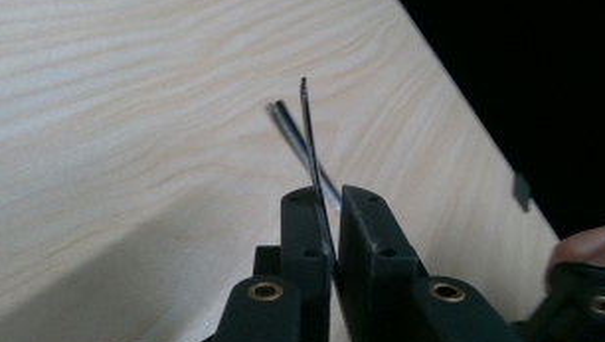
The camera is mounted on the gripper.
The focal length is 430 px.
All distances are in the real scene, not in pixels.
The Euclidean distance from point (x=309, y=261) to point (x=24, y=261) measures 0.069 meters.
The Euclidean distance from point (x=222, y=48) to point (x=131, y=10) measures 0.040 meters.
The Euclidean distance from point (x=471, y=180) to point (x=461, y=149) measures 0.027 meters.
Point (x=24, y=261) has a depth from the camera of 0.098 meters.
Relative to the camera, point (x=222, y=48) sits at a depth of 0.185 meters.
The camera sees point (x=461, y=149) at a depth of 0.328 meters.
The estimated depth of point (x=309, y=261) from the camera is 0.079 meters.
